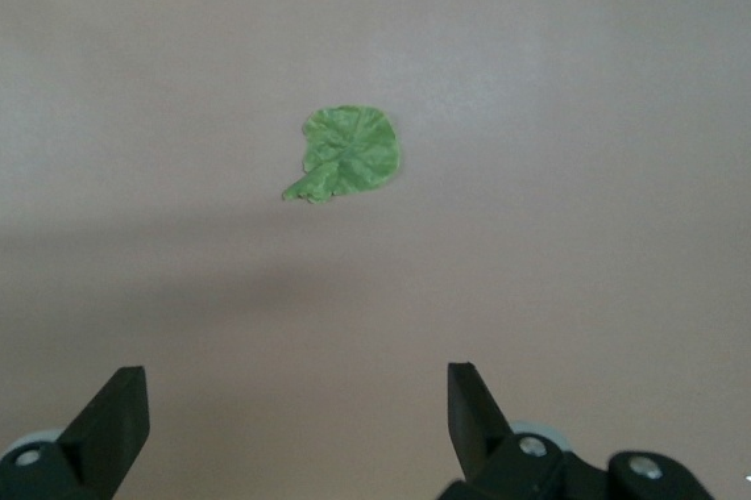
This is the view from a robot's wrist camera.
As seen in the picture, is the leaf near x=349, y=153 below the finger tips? No.
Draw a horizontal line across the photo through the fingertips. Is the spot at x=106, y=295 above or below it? The spot at x=106, y=295 appears above the fingertips in the photo.
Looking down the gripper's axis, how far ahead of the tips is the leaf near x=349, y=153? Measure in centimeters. About 43.9 centimeters.
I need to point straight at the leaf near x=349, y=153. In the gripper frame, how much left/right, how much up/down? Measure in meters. Move 0.035 meters to the right and 0.048 meters up.
